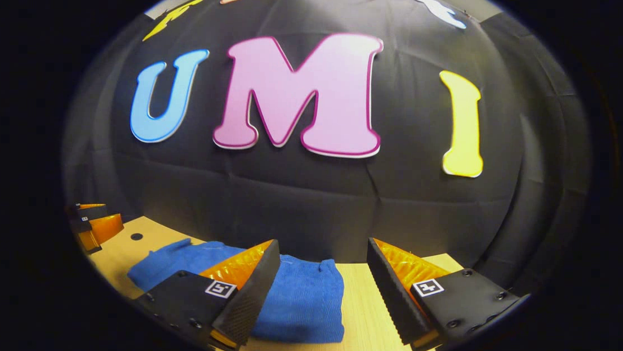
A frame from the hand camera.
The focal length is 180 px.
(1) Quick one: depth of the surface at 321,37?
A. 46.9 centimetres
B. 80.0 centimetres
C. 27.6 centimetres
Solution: C. 27.6 centimetres
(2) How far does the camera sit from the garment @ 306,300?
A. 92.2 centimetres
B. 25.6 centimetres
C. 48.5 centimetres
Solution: B. 25.6 centimetres
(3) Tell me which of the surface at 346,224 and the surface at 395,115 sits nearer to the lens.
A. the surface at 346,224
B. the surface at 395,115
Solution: B. the surface at 395,115
